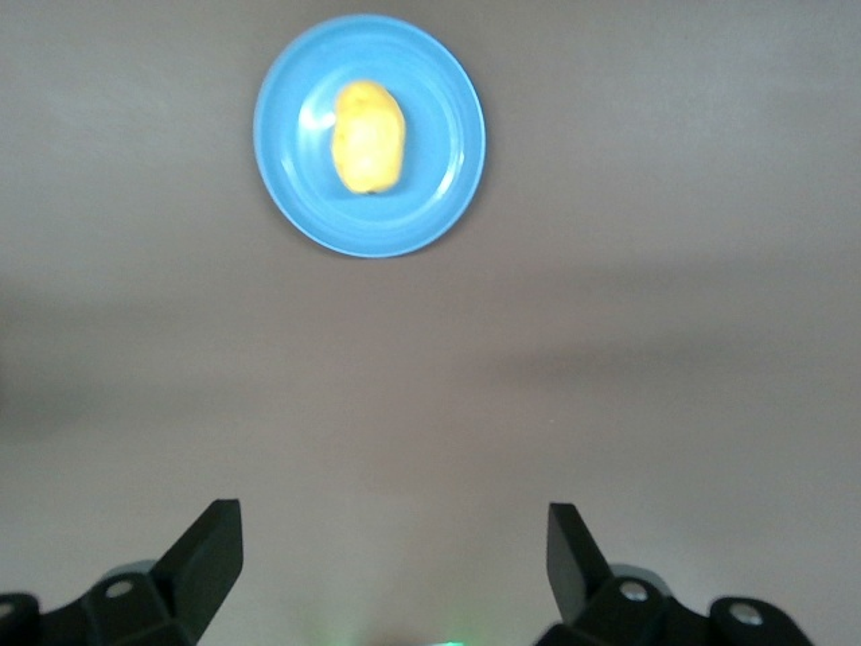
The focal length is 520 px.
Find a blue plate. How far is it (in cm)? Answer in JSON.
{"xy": [443, 174], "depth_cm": 47.3}
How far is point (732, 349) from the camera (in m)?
0.537
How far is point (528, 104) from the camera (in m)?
0.467
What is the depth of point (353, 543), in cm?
58.5
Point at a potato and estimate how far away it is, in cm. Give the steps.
Location: (367, 136)
Endpoints: (363, 192), (374, 82)
Apparent size = sqrt((374 - 363)**2 + (192 - 82)**2) = 111 px
Physical size ~ 9.0 cm
Distance from the camera = focal length * physical size / apparent size = 520 * 9.0 / 111 = 42.2 cm
